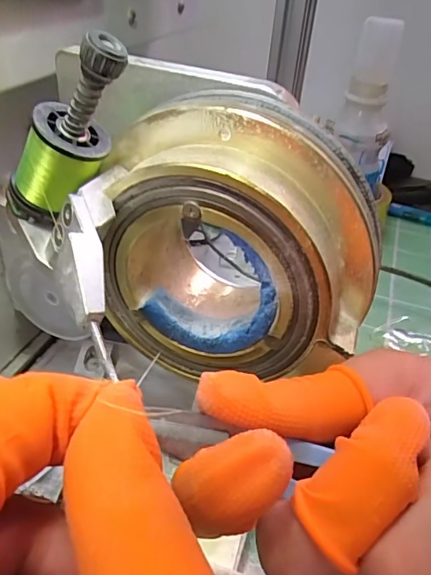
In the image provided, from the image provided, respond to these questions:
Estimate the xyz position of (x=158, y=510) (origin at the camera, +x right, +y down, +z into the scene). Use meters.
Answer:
(-0.010, 0.039, 0.084)

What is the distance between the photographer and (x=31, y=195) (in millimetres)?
173

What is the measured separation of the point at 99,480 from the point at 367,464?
0.066 m

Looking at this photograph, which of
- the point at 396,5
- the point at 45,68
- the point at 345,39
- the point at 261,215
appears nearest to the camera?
the point at 261,215

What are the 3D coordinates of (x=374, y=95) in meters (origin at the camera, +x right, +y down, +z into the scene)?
(0.147, -0.178, 0.440)

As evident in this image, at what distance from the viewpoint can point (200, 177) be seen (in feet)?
0.499

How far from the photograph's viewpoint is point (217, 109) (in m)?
0.159

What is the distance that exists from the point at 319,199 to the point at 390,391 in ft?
0.222

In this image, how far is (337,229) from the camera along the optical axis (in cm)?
16.8

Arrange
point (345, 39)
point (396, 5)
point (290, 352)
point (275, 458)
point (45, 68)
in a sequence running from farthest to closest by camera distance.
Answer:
point (345, 39), point (396, 5), point (45, 68), point (290, 352), point (275, 458)

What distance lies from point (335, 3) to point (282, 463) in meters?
0.655

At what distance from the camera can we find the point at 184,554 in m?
0.080

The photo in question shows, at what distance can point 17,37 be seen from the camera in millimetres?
195

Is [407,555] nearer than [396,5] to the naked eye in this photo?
Yes

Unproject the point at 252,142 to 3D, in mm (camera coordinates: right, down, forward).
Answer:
(12, -48, 160)

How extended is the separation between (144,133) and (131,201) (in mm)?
26

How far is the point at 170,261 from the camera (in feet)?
0.721

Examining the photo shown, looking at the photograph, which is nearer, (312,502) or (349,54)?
(312,502)

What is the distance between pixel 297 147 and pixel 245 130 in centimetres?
1.8

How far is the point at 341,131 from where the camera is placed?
17.86 inches

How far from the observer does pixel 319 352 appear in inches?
6.85

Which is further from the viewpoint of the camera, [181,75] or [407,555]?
[181,75]

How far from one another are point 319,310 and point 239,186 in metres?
0.051
